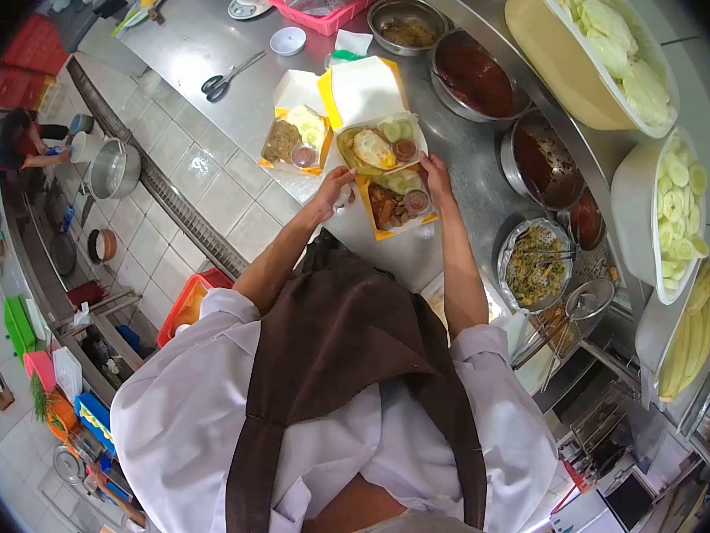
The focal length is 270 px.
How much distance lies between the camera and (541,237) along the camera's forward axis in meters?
0.616

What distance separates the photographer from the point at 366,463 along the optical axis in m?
0.149

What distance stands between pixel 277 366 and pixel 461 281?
0.368m

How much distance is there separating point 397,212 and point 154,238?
5.511ft

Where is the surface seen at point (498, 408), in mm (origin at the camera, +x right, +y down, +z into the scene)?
(133, 130, 202)

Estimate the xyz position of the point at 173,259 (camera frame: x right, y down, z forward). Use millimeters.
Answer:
(-1193, -55, 1513)

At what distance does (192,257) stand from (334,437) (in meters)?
1.717

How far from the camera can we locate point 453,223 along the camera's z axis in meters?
0.507

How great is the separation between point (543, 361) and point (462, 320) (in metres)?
0.587

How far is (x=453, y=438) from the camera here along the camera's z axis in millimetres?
182

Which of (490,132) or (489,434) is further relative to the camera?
(490,132)

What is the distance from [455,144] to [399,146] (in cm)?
17.8

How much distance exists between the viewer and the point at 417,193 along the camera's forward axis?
0.621 m

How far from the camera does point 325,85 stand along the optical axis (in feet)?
1.585

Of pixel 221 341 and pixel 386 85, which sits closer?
pixel 221 341

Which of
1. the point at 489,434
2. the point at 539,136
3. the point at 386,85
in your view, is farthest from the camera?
the point at 539,136

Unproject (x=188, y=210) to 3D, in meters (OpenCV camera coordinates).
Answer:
(-1.078, -0.372, 1.511)

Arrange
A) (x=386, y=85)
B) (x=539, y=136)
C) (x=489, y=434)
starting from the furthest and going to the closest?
(x=539, y=136) → (x=386, y=85) → (x=489, y=434)

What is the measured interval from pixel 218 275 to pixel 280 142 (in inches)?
47.00

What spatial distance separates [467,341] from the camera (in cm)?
38.2

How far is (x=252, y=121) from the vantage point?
62.0 cm

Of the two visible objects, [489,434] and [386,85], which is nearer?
[489,434]

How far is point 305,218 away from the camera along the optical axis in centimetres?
52.1
